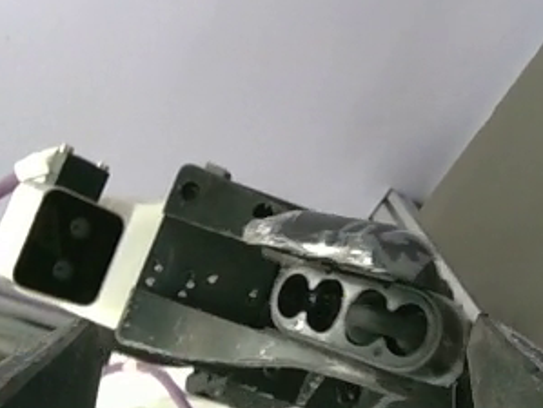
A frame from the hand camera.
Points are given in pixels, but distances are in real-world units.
d(pixel <262, 294>, pixel <496, 9>)	53.2 cm
pixel <453, 363> to pixel <200, 164> straight line	55.7 cm
pixel <69, 165> compared to pixel <367, 336>, nearer	pixel <367, 336>
depth reading for pixel <262, 294>	27.8 cm
pixel <117, 8> camera depth	63.0 cm
pixel <496, 9> or pixel <453, 363> in front	pixel <453, 363>
pixel <200, 164> observed depth	72.8 cm
Euclidean pixel <117, 8>–pixel <367, 336>	50.7 cm
